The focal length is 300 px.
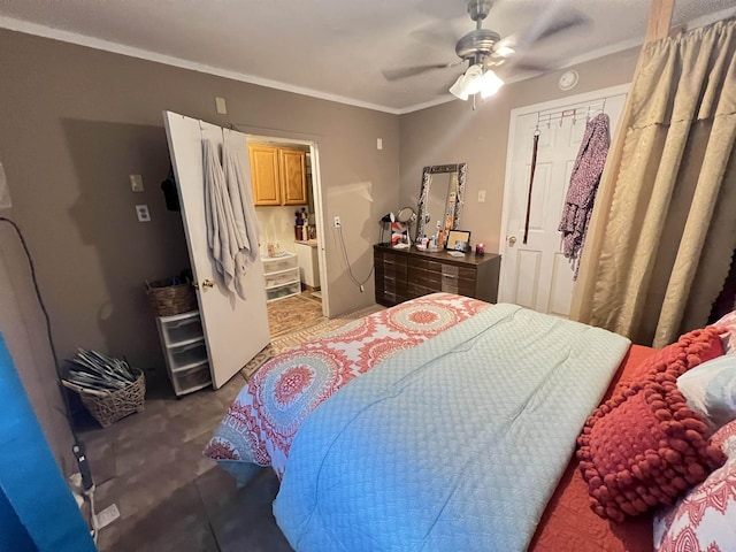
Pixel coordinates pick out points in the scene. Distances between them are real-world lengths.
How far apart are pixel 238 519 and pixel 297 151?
3862mm

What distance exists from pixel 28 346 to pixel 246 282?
4.07ft

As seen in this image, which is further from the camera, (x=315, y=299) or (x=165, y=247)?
(x=315, y=299)

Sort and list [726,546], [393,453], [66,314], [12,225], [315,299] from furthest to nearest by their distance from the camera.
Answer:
[315,299]
[66,314]
[12,225]
[393,453]
[726,546]

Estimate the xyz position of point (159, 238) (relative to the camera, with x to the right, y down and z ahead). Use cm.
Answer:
(-153, -27, 221)

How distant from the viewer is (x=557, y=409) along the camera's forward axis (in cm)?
96

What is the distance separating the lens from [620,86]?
2.15 meters

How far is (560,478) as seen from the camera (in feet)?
2.56

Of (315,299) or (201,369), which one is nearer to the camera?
(201,369)

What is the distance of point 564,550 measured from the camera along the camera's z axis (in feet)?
2.12

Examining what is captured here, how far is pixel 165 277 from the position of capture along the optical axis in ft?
7.47

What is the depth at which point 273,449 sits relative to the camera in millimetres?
1085

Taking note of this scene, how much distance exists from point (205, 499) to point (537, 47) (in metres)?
3.34

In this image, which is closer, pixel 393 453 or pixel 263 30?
pixel 393 453

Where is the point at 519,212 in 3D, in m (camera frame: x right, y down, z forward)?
(1.42, -0.60, 2.83)

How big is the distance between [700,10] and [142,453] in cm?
400

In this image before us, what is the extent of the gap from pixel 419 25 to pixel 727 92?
156 cm

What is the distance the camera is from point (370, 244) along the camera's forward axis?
371 cm

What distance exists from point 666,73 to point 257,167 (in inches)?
143

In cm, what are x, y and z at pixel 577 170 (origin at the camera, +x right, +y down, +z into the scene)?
(166, -83, 239)

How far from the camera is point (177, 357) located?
7.09 feet

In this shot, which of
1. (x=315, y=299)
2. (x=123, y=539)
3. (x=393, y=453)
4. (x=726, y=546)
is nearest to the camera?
(x=726, y=546)

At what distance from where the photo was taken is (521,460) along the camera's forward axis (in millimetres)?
785
